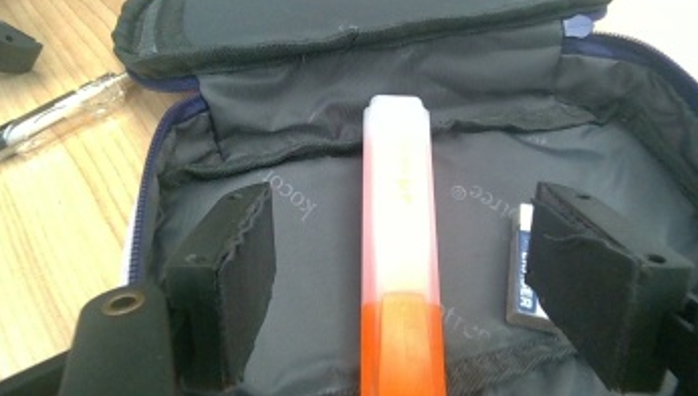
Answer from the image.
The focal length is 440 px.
the spot at pixel x=604, y=33 depth (from camera) ... 0.178 m
more distant of the spot at pixel x=412, y=346 / the spot at pixel x=235, y=328 ... The spot at pixel x=412, y=346
depth at the spot at pixel x=410, y=233 ... 0.142 m
